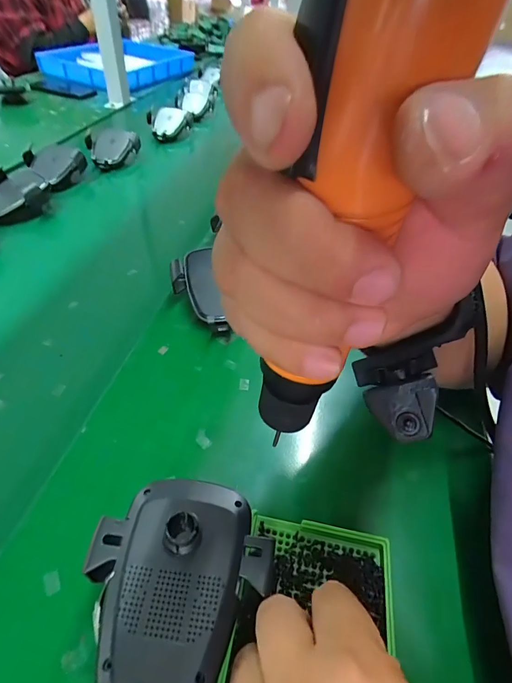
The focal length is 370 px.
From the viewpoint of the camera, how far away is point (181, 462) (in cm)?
29.8

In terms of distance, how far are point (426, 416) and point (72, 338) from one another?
0.345 meters

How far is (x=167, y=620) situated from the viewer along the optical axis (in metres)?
0.174

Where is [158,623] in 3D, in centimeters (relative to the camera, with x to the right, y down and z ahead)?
(-4.6, 13.2, 17.3)

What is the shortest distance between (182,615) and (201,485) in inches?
2.53

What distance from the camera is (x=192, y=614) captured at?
176mm

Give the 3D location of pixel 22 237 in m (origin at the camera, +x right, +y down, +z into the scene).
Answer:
(-0.345, -0.153, 0.540)

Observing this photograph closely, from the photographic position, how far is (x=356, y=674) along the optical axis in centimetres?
13.3

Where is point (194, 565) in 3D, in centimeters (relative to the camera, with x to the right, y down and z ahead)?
(-3.2, 11.5, 19.0)

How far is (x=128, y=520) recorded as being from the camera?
20.6cm

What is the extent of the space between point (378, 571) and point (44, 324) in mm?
395

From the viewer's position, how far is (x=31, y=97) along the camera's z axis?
0.903 meters

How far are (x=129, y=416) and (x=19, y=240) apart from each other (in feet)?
1.280

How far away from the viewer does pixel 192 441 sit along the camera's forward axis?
305 mm

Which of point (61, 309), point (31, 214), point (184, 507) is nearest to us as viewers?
point (184, 507)

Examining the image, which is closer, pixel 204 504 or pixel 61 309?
pixel 204 504

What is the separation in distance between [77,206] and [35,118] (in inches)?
16.91

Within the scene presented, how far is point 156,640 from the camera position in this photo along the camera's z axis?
16.8cm

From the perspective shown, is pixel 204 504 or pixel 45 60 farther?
pixel 45 60

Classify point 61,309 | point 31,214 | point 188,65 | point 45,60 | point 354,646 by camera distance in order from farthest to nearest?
point 188,65
point 45,60
point 31,214
point 61,309
point 354,646

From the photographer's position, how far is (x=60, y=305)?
434 mm

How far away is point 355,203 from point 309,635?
175mm

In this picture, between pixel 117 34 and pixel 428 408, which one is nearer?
pixel 428 408
